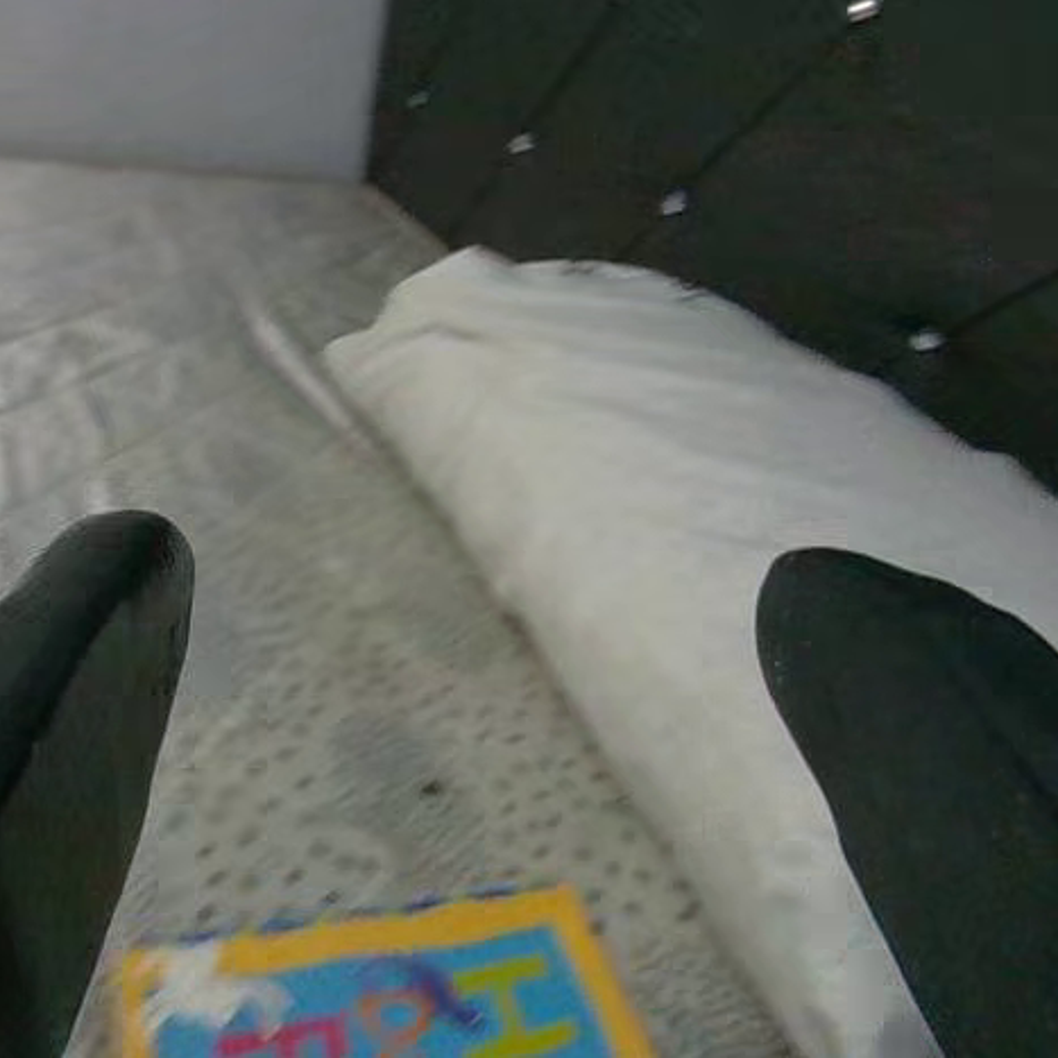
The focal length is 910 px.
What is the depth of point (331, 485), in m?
0.66
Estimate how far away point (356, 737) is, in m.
0.46
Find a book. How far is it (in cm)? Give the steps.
Pixel: (388, 988)
Edges: (116, 973), (615, 973)
Apparent size = 615 − 116 = 499 px
Real size ≈ 19.3 cm
Depth = focal length × real size ÷ apparent size = 910 × 19.3 ÷ 499 = 35.2 cm
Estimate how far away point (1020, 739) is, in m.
0.07
